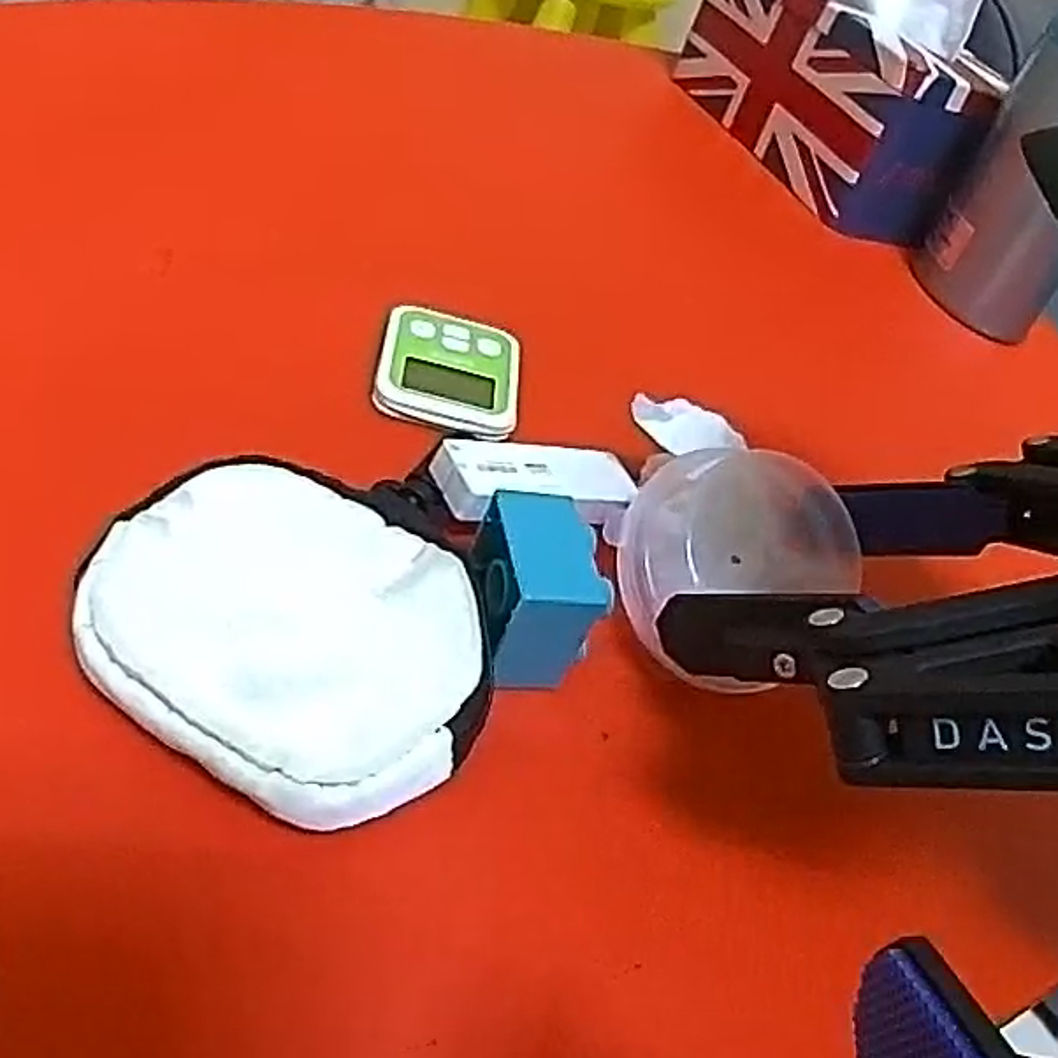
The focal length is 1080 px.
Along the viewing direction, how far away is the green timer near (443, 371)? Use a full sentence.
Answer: The camera sees the green timer near (443, 371) at a depth of 295 millimeters.
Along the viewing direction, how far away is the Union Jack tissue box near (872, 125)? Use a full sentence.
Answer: The camera sees the Union Jack tissue box near (872, 125) at a depth of 417 millimeters.
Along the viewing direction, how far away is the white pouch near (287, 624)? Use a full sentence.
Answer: The camera sees the white pouch near (287, 624) at a depth of 216 millimeters.
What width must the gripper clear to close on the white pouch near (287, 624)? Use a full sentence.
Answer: Side to side, the width of the white pouch near (287, 624) is about 86 millimeters.
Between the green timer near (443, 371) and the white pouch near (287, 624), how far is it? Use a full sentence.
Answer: Measured in 3D, the distance from the white pouch near (287, 624) to the green timer near (443, 371) is 113 millimeters.
